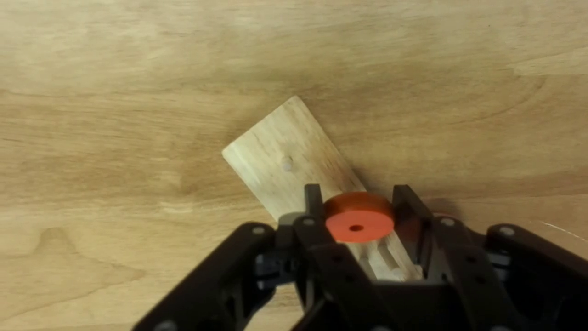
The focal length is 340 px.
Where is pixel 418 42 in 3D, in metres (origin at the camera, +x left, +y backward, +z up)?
(-0.070, -0.191, 0.070)

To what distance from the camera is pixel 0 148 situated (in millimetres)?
191

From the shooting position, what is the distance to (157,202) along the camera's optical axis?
0.20 m

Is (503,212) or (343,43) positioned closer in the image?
(343,43)

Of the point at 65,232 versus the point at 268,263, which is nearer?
the point at 268,263

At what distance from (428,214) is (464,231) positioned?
1.6 centimetres

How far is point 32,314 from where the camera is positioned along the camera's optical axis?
8.62 inches

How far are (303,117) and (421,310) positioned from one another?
0.13 metres

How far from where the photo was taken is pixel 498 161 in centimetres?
21.3

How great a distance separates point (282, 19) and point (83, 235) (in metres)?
0.17

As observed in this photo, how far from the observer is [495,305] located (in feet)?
0.25

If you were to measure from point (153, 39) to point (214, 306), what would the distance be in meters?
0.15

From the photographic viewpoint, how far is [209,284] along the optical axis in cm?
9.2

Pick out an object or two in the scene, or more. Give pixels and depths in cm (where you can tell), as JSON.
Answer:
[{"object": "wooden stand", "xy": [275, 131], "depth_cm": 19.3}, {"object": "orange ring", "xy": [374, 225]}]

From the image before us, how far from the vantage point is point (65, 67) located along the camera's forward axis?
182 mm

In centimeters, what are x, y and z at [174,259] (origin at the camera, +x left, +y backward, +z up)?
(7.7, -21.5, -5.9)

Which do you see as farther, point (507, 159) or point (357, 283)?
point (507, 159)

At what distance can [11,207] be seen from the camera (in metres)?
0.20
